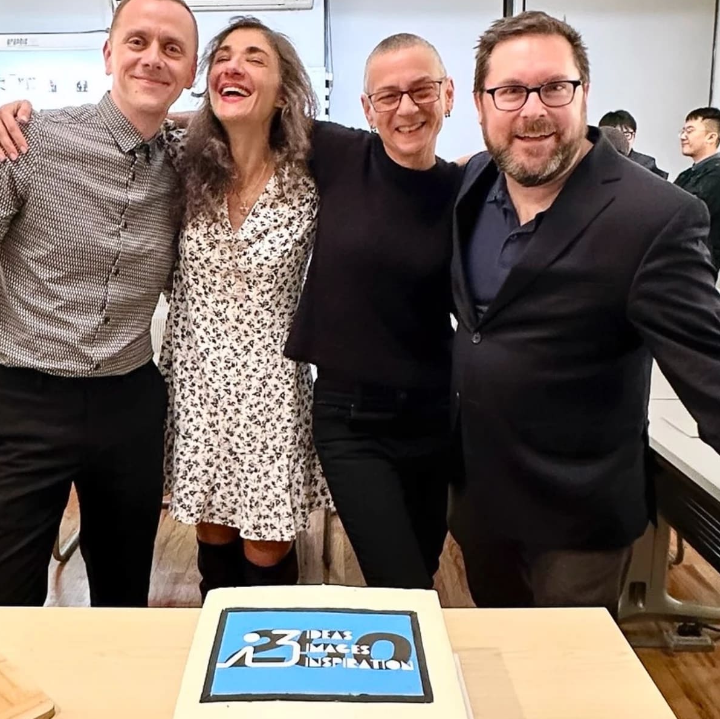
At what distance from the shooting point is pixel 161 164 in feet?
5.58

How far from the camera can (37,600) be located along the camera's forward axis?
173 cm

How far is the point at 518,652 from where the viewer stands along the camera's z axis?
109 centimetres

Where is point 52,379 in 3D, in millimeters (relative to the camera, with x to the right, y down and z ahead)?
(-614, 39, 1597)

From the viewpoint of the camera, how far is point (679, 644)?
2691 mm

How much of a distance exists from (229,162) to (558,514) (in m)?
0.93

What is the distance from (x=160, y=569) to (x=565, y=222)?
2.26 metres

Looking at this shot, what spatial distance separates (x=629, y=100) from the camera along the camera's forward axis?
6.43m

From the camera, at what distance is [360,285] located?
63.6 inches

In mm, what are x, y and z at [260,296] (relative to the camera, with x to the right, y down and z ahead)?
(-206, -132, 1675)

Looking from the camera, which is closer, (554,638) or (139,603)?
(554,638)

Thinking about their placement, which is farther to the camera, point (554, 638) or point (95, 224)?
point (95, 224)

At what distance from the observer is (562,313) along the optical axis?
141 cm

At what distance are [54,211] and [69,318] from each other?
22 centimetres

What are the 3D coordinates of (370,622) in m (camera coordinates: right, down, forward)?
(0.01, 0.28, 0.90)

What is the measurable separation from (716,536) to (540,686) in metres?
1.28

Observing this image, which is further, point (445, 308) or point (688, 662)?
point (688, 662)

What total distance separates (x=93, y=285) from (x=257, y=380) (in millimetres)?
386

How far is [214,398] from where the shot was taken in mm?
1720

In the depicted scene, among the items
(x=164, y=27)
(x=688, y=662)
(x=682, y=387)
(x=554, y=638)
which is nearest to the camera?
(x=554, y=638)

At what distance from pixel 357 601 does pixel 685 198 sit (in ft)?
2.88

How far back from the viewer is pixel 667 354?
1.32 meters

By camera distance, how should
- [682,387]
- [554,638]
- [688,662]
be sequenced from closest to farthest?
1. [554,638]
2. [682,387]
3. [688,662]
